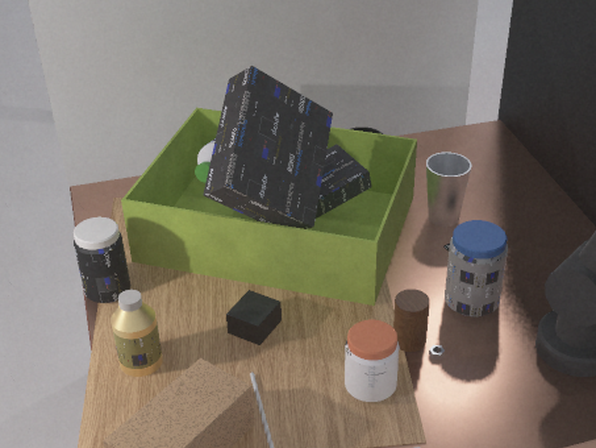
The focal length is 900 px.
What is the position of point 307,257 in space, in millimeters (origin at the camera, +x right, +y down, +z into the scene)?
(14, 50, 1342)

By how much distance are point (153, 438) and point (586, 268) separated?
58.7cm

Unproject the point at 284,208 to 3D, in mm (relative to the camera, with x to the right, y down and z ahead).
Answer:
(-19, -22, 1310)

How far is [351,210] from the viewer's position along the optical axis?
1.555 metres

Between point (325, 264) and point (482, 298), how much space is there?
0.237m

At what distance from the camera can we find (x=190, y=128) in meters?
1.592

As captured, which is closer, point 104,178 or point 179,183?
point 179,183

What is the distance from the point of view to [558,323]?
4.064 ft

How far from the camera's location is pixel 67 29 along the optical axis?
1680 mm

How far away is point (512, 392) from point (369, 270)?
27.2 centimetres

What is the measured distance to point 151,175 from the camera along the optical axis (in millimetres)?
1469

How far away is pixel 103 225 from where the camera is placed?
1337 mm

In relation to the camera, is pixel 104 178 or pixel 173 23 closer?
pixel 173 23

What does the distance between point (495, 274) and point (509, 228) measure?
0.247 metres

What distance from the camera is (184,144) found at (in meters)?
1.580

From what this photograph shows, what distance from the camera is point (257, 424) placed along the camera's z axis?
1174 mm
